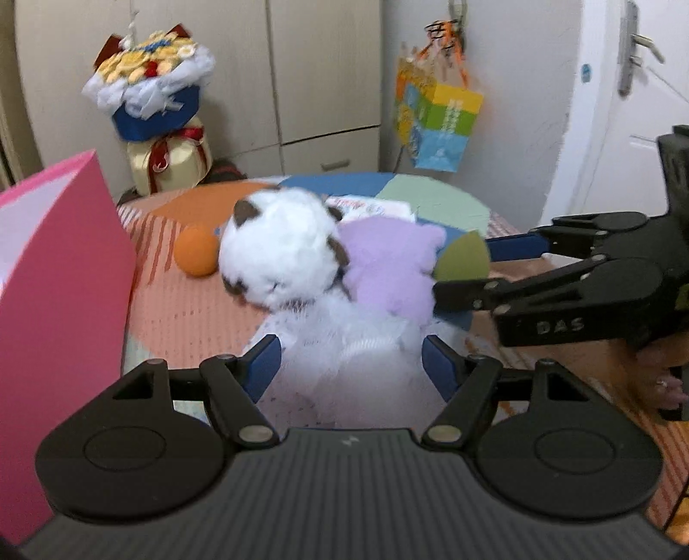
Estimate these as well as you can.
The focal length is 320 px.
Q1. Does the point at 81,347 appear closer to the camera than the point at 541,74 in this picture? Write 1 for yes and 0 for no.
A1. 1

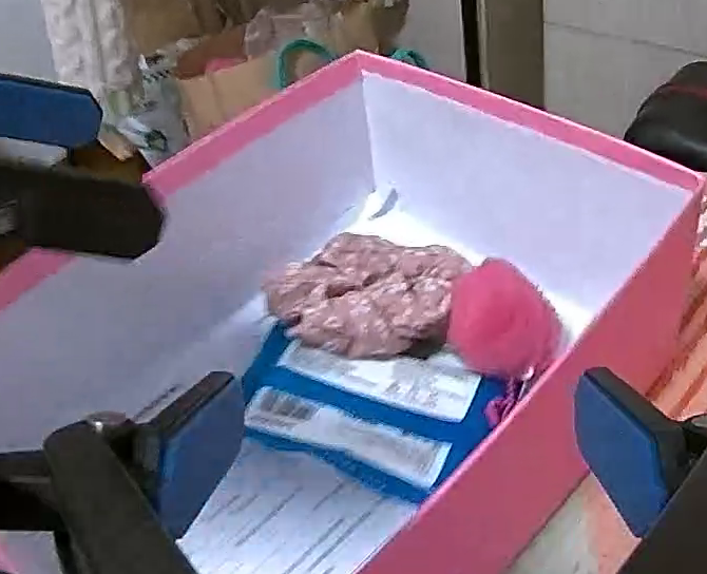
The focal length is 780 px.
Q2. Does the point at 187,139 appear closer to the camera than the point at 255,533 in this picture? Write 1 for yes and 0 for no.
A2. 0

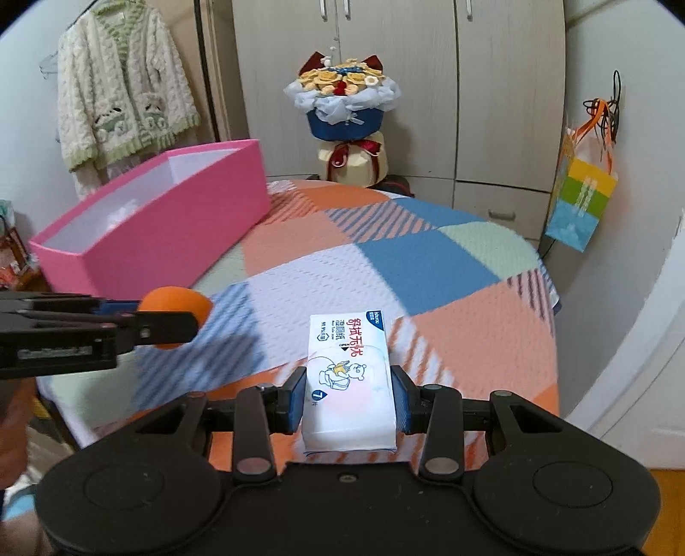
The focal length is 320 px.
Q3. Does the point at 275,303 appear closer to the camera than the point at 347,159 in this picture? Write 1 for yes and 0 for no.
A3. 1

